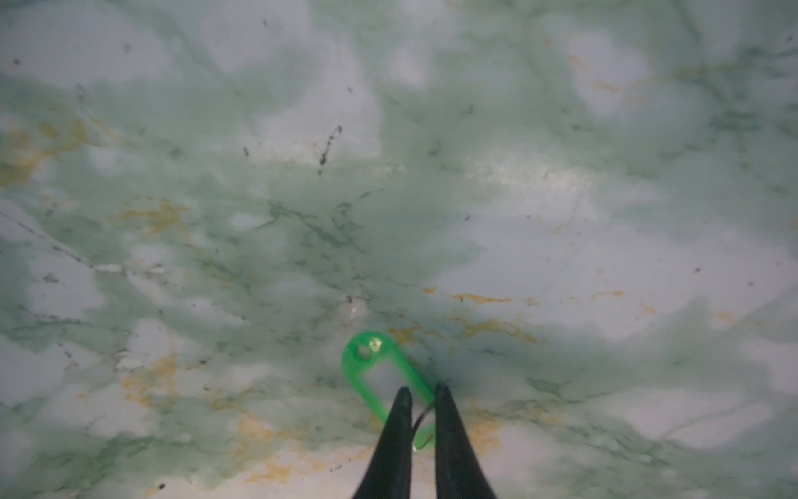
lens-to-green key tag distance:
0.10 m
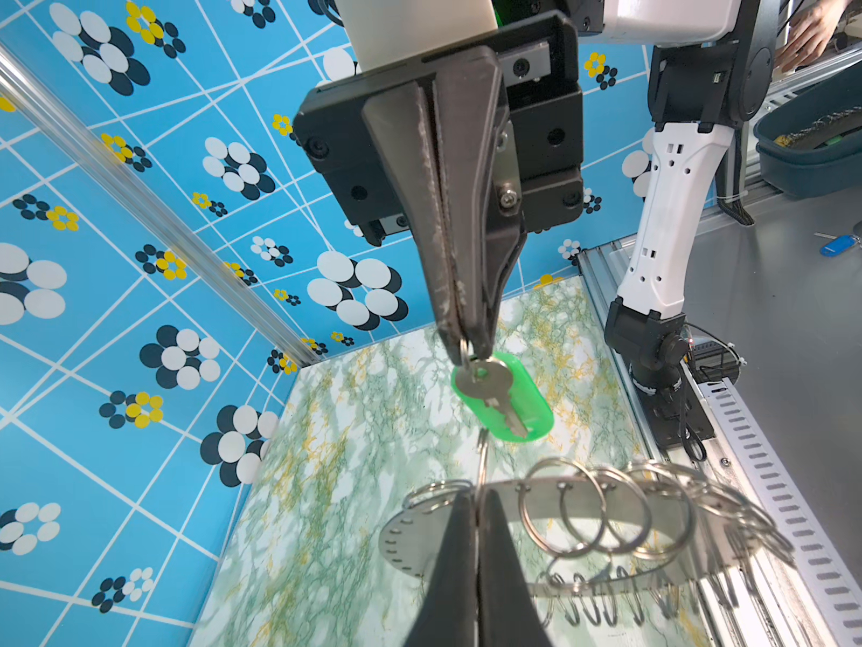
lens-to-green key tag near <525, 394> distance:
0.10 m
